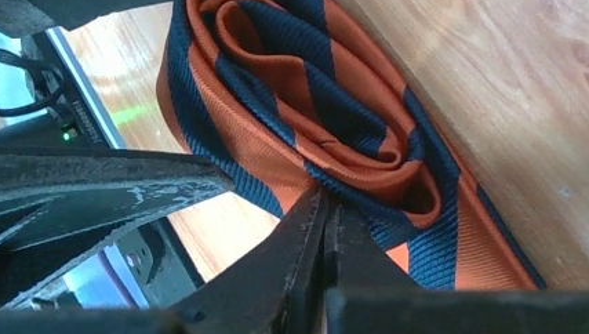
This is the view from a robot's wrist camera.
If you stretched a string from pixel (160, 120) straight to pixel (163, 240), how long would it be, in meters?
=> Around 0.103 m
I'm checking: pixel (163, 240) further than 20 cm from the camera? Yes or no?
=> Yes
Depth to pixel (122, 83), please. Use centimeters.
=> Around 32.5 cm
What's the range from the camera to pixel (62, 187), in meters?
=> Around 0.126 m
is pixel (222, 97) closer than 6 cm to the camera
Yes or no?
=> No
